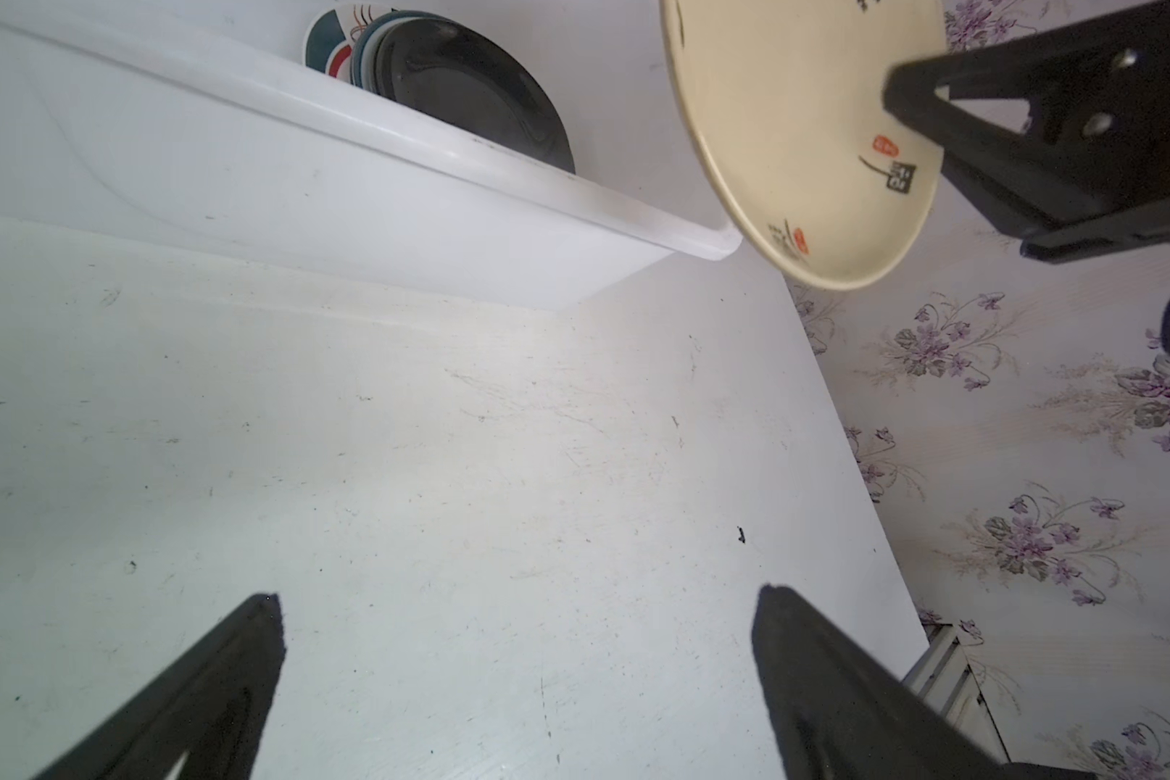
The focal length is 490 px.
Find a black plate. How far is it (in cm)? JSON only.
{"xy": [443, 71], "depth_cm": 34.8}
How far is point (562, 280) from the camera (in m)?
0.315
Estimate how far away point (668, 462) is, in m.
0.411
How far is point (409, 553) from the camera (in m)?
0.260
